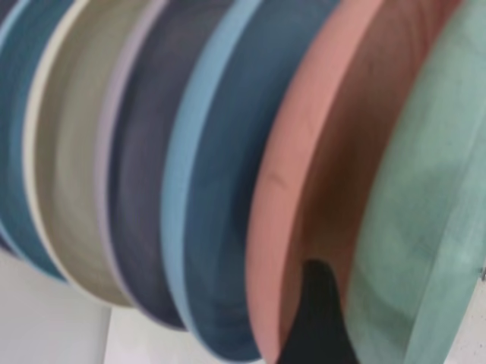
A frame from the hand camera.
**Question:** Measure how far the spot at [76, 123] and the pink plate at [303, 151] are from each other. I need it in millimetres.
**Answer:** They're about 130 millimetres apart.

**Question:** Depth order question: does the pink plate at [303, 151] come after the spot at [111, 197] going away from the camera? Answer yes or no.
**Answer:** No.

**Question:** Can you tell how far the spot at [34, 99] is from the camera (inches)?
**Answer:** That's 7 inches.

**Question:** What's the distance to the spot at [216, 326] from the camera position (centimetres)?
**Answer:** Its depth is about 20 centimetres.

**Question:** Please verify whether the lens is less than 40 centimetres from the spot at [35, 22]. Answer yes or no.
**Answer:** Yes.

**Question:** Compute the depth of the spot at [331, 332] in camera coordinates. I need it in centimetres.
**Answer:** 9 centimetres from the camera.

